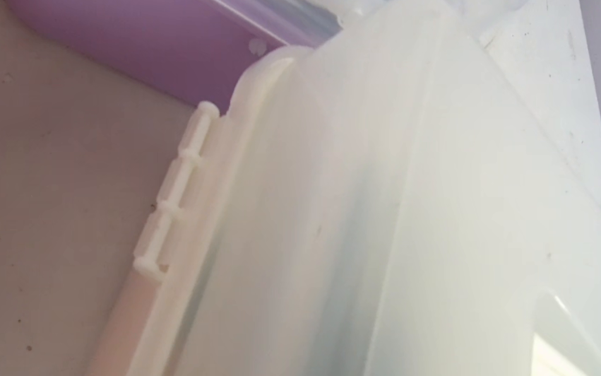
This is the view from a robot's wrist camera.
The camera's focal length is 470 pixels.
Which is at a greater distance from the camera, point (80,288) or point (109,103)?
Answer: point (109,103)
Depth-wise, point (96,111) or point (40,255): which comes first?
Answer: point (40,255)
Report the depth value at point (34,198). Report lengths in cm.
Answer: 16.8
